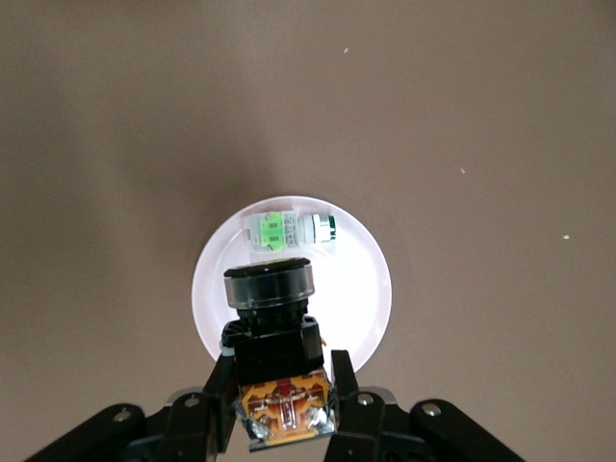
Prompt: What's the camera depth reading for the surface at (517,16)?
Response: About 14.8in.

Prompt: How far from the camera would you say the surface at (585,408) is?
Response: About 14.9in.

Prompt: Give a pixel on a plate, and its distance along the optical axis in inches.
Response: (371,290), 14.0in

Prompt: Let me check the distance from the surface at (268,306) to the switch at (274,347).
Response: About 0.6in.

